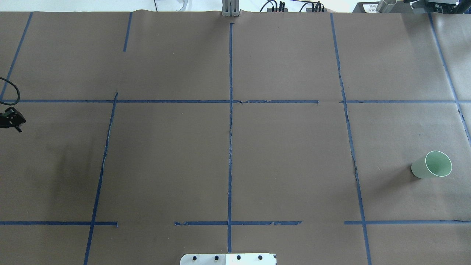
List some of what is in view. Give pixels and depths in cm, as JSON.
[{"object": "small metal cup", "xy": [384, 6], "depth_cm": 107.4}, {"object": "aluminium frame post", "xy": [230, 8], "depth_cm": 99.0}]
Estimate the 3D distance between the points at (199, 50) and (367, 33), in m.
0.664
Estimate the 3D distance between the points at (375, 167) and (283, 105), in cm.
35.9
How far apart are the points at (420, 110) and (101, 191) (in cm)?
109.4
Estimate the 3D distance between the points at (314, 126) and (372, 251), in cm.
40.6
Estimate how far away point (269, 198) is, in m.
0.787
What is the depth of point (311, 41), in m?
0.992
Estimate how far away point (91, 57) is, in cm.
95.7
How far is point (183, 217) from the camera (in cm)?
76.0
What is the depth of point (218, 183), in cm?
79.8
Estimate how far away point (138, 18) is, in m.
1.013
